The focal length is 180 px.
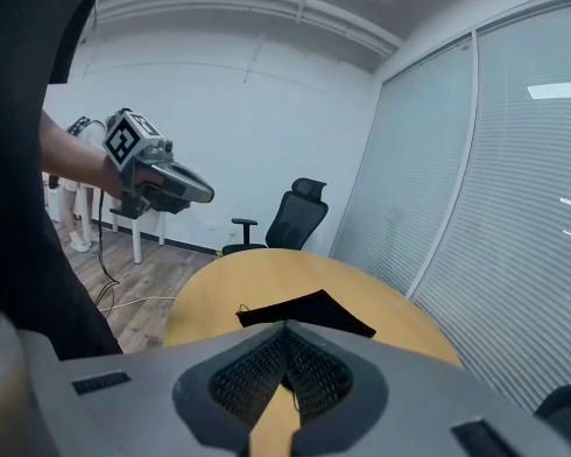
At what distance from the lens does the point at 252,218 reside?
72.02 inches

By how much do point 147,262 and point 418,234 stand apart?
7.300 feet

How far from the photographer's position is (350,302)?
1.975 ft

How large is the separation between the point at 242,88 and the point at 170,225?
1659 millimetres

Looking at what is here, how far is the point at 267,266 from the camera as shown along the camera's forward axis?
2.350 feet

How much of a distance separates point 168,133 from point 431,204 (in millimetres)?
2293

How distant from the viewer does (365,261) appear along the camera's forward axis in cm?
121.0

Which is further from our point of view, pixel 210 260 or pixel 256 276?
pixel 210 260

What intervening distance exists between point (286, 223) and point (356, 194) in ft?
2.330

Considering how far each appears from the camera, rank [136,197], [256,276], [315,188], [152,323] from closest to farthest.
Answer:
[136,197] → [256,276] → [152,323] → [315,188]

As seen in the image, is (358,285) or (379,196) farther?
(379,196)

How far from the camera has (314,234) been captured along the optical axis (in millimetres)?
1830

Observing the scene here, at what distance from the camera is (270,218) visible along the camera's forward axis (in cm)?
182.4

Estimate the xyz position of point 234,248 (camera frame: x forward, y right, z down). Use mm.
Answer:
(1410, -418, 166)

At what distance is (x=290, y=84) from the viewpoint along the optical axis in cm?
146.7

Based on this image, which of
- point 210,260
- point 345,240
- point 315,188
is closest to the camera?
point 315,188

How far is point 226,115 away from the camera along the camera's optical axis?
152.6cm

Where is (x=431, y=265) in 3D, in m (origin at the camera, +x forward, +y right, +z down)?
(0.682, 0.700, 0.170)

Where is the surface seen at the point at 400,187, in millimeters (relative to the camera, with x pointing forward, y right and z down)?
(1005, 742, -275)

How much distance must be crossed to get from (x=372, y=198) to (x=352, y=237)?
1.222 ft

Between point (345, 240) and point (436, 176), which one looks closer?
point (436, 176)

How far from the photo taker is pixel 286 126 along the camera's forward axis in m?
1.570

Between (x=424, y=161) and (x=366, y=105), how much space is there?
1.114 meters
